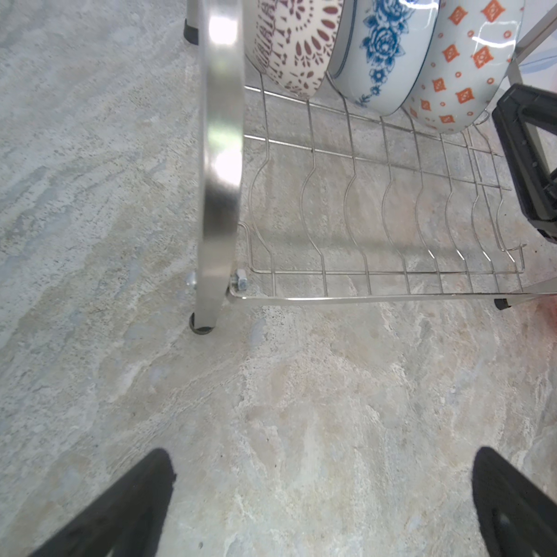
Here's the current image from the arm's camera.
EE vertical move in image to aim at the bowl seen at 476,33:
Up
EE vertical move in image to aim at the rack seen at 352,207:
Up
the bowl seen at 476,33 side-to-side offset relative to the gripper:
10 centimeters right
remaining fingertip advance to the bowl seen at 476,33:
18 centimeters
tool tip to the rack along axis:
22 centimeters
